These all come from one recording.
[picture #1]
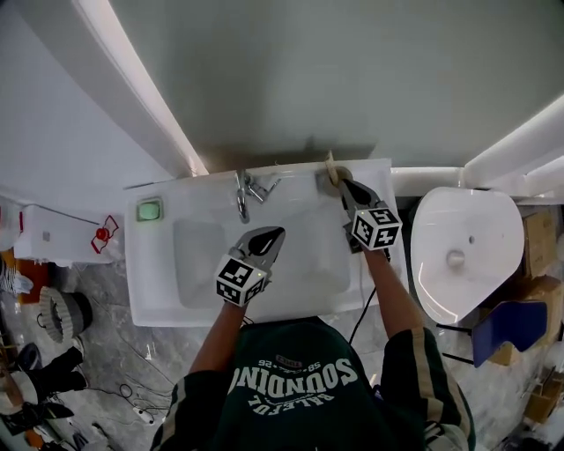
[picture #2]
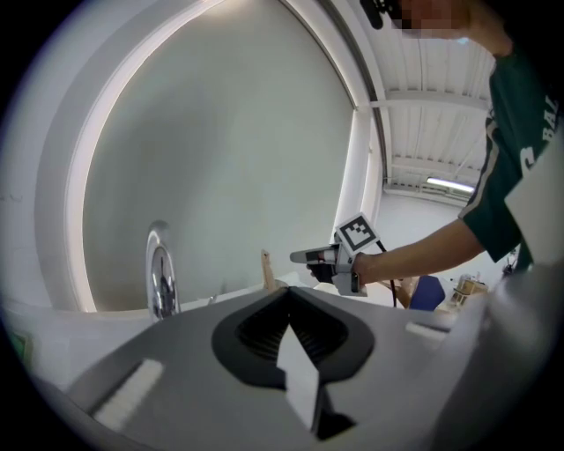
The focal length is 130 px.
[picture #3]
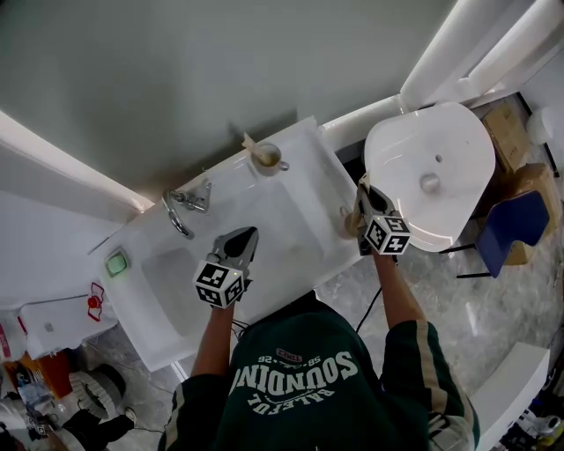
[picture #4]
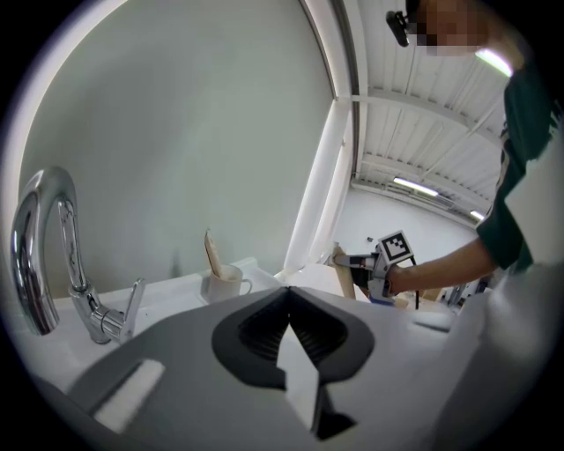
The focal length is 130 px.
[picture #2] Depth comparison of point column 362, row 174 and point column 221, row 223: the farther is point column 362, row 174.
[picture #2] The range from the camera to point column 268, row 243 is 62 centimeters.
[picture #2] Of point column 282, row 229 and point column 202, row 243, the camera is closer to point column 202, row 243.
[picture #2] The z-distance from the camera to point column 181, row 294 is 35 centimeters.
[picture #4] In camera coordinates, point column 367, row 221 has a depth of 400 centimeters.
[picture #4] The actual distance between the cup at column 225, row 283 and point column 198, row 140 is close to 42 centimeters.
